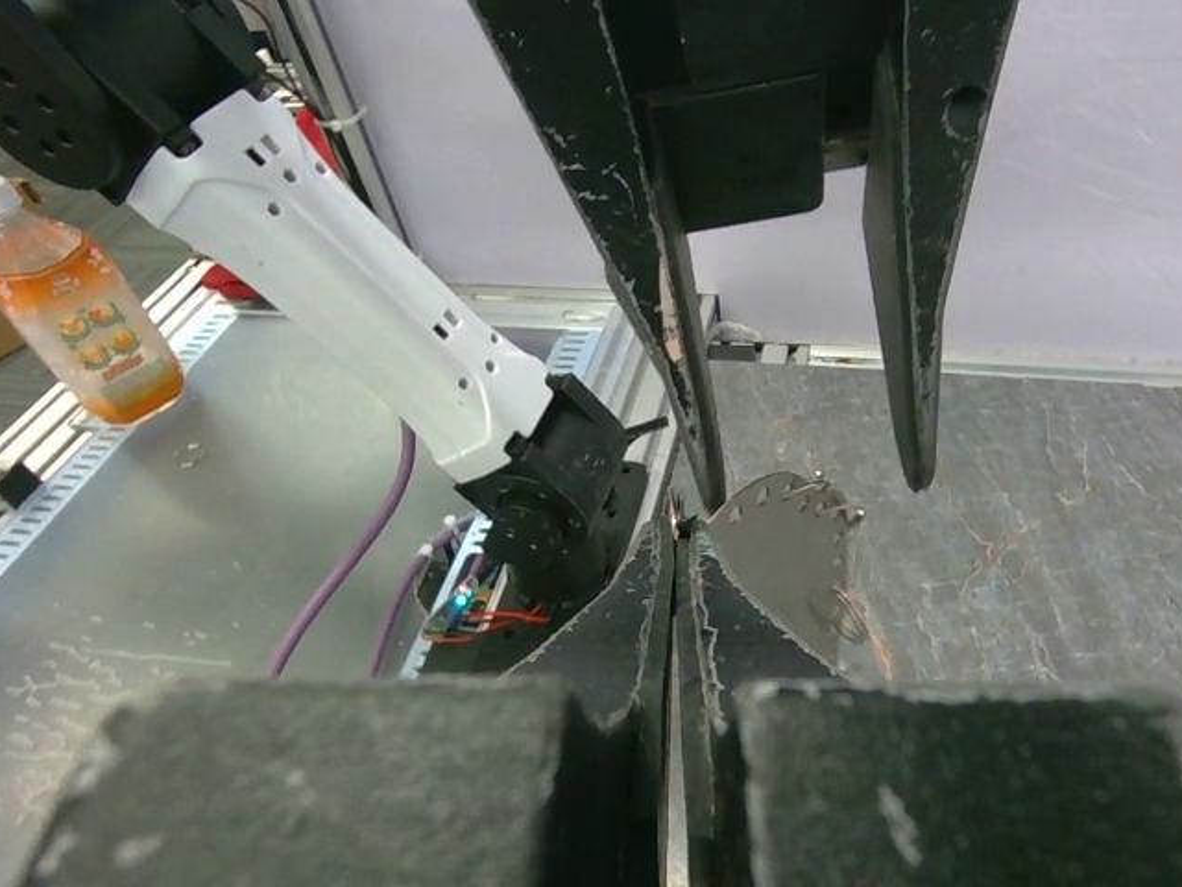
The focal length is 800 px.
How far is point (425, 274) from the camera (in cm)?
39.6
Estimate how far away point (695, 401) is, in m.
0.17
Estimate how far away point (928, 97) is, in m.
0.14
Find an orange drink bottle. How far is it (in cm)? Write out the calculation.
Location: (82, 305)
Edges: (19, 333), (110, 257)
Apparent span = √((110 − 19)² + (333 − 257)²) = 119 px
Physical span ≈ 8.5 cm
Depth = focal length × physical span ÷ apparent span = 800 × 8.5 ÷ 119 = 57.1 cm
